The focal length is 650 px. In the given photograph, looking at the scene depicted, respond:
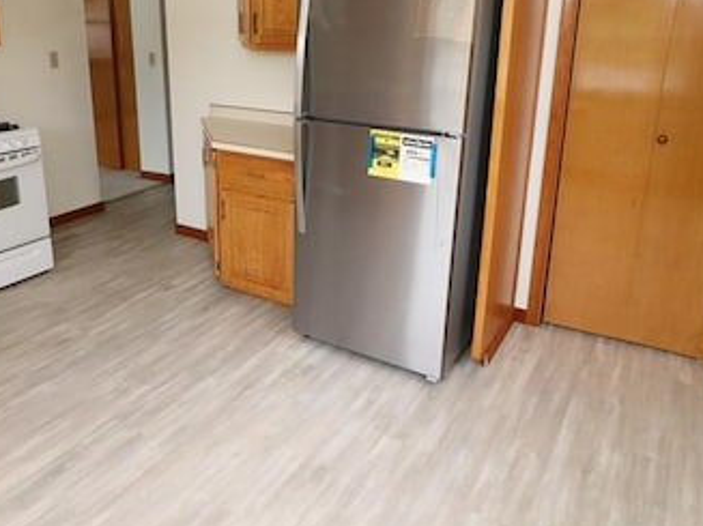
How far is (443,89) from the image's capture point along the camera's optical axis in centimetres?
242

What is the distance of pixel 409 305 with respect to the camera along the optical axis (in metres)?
2.79

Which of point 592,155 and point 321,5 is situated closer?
point 321,5

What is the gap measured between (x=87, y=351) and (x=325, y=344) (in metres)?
1.12

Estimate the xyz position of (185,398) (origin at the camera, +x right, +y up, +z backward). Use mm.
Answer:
(-686, -548, -2643)

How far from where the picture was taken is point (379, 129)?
2.58 meters

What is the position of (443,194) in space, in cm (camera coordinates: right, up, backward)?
(35, 28, -256)

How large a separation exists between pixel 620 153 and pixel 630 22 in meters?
0.56

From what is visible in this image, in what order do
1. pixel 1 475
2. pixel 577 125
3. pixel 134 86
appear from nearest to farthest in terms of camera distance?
pixel 1 475, pixel 577 125, pixel 134 86

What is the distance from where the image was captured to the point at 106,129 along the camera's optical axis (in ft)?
18.8

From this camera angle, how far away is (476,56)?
7.76 ft

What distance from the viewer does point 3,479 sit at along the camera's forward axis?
214 cm

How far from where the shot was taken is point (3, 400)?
2.55 metres

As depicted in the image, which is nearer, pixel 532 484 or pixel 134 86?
pixel 532 484

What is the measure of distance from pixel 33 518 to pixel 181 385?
2.73 ft

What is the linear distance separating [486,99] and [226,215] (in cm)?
154

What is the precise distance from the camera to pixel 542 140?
306cm

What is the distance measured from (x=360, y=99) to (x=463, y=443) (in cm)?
137

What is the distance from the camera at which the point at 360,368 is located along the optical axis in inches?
117

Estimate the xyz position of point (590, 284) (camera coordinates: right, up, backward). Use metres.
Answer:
(1.12, -0.09, -3.25)

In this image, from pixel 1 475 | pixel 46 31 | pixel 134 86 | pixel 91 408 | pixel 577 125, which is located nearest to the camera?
pixel 1 475

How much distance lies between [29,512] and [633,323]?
266cm

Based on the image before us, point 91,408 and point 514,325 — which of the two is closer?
point 91,408
